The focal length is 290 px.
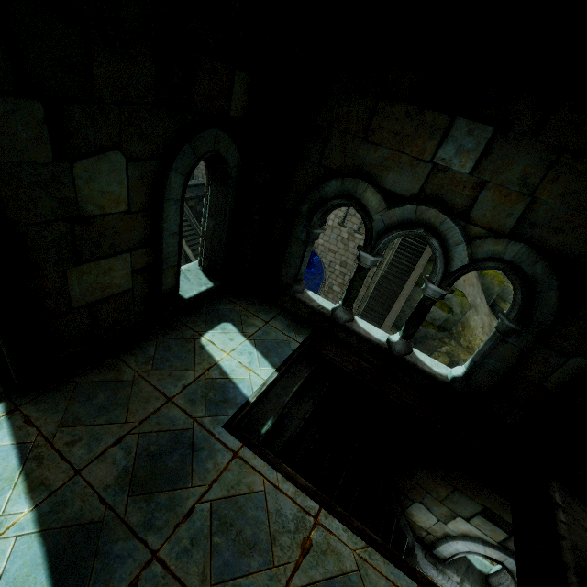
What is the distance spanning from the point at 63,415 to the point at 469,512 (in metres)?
5.82

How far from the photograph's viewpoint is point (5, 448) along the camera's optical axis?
2.49 m

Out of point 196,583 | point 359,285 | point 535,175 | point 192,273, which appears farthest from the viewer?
point 192,273

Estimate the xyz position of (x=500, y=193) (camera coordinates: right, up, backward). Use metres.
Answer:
(2.16, 1.05, -3.07)

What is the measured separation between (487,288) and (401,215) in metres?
24.8

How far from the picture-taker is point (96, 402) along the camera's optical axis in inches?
118

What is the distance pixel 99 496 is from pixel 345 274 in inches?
638

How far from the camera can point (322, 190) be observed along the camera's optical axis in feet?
13.1

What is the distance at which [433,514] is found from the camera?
16.6ft

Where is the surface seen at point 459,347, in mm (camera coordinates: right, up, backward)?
(11840, -3816, -20875)

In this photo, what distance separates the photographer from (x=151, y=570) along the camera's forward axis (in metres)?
2.13

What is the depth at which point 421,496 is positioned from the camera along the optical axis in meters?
5.06

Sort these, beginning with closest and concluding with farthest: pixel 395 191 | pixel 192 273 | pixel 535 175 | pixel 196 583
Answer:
pixel 196 583, pixel 535 175, pixel 395 191, pixel 192 273

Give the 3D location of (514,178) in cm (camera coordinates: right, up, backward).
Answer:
(224, 117, -297)

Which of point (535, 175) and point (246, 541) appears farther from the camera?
point (535, 175)

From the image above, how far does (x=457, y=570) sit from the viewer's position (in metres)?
5.24

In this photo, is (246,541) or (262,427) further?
(262,427)

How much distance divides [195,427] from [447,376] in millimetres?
3419

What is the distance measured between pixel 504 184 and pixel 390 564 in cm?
375

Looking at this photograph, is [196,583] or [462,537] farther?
[462,537]

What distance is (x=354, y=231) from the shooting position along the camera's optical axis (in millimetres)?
16297

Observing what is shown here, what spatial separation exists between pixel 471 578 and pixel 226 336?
6130 millimetres

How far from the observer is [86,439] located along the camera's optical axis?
2701mm
